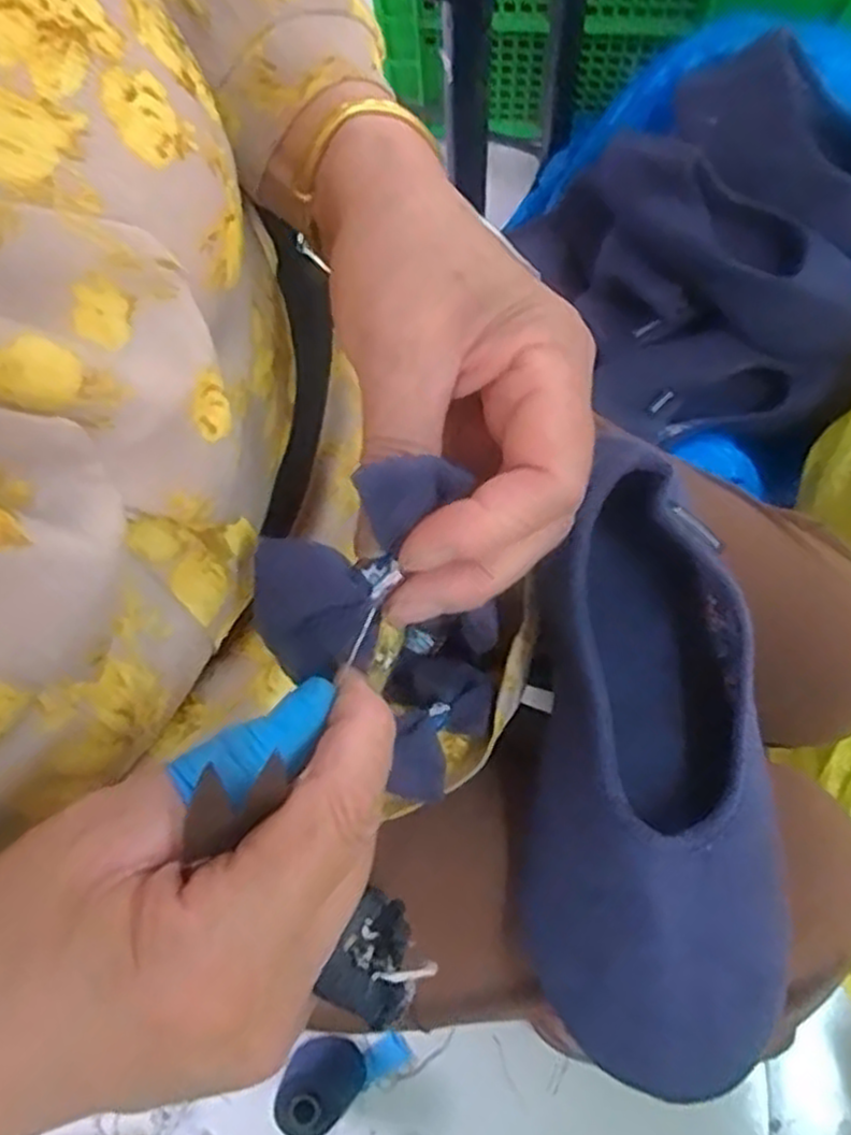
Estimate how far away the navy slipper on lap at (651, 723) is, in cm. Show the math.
Edge pixels: (605, 432), (677, 1103)
Physical span ≈ 26.6 cm
Span in pixels = √((677 − 605)² + (1103 − 432)²) = 675 px
Focal length ≈ 800 px
Depth = focal length × physical span / span in pixels = 800 × 26.6 / 675 = 31.5 cm
